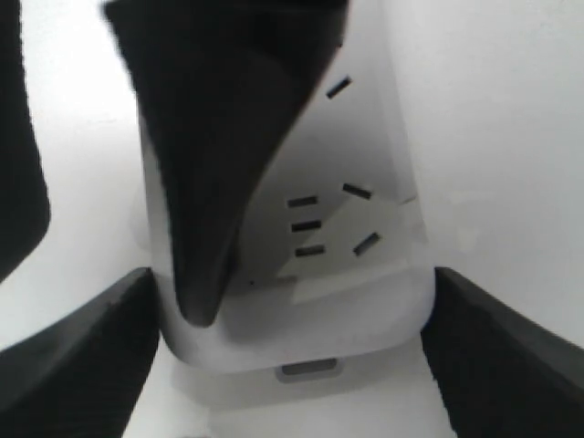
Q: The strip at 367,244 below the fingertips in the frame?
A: no
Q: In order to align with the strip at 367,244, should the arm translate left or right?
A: right
